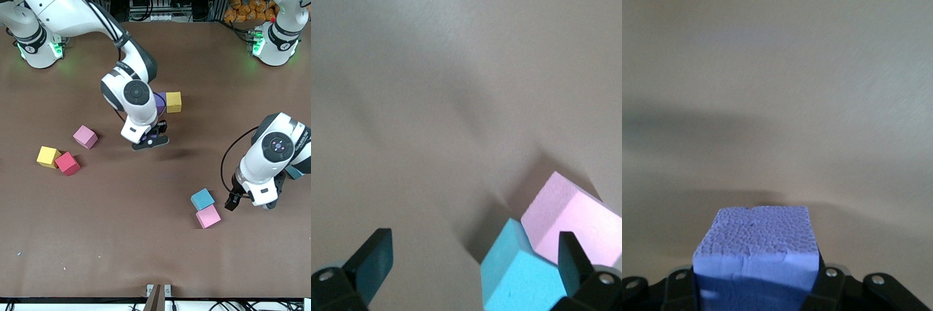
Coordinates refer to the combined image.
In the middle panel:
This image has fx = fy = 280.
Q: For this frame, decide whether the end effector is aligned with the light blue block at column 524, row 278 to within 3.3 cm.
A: Nope.
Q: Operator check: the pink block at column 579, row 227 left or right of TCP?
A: Right.
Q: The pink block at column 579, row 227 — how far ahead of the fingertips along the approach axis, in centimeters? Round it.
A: 6 cm.
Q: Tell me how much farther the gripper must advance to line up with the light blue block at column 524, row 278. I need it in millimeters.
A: 53 mm.
